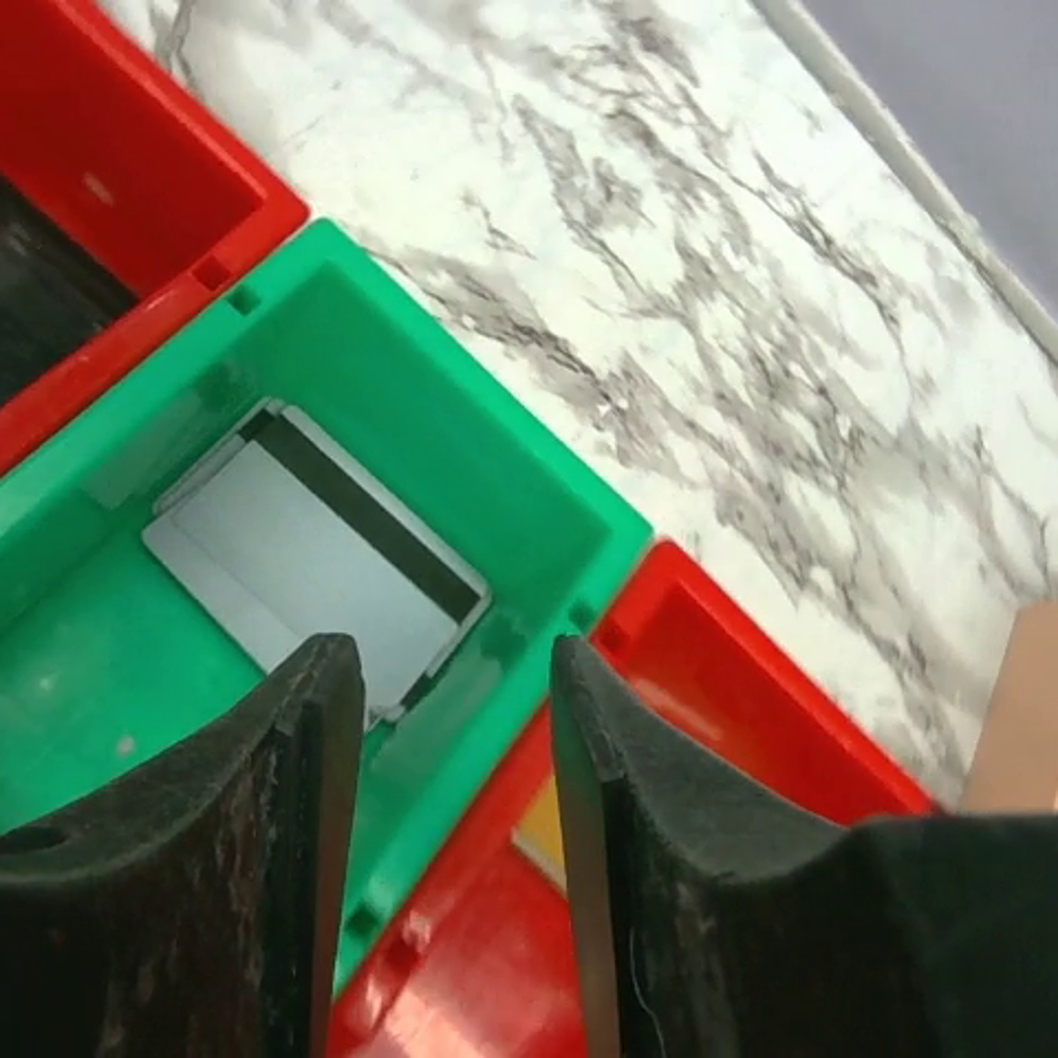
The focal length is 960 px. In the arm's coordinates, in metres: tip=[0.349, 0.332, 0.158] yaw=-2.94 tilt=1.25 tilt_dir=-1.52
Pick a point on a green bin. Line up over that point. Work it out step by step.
Green bin: at (23, 662)
Going straight down, the gripper lands at: (263, 755)
Offset right in the image ≈ -0.065 m
Offset up in the image ≈ 0.021 m
Image right, in the arm's axes = (cos(yaw), sin(yaw)) = (cos(-2.94), sin(-2.94)) = (-0.980, -0.200)
Image up, in the arm's axes = (-sin(yaw), cos(yaw)) = (0.200, -0.980)
Move = offset right * image right + offset up * image up = -0.065 * (-0.980, -0.200) + 0.021 * (0.200, -0.980) = (0.068, -0.008) m
Target = tip + move = (0.349, 0.332) + (0.068, -0.008) = (0.417, 0.324) m
Distance to move = sqrt(0.068^2 + (-0.008)^2) = 0.068 m
Lined up already (within 0.02 m)? 0.068 >= 0.02, so no
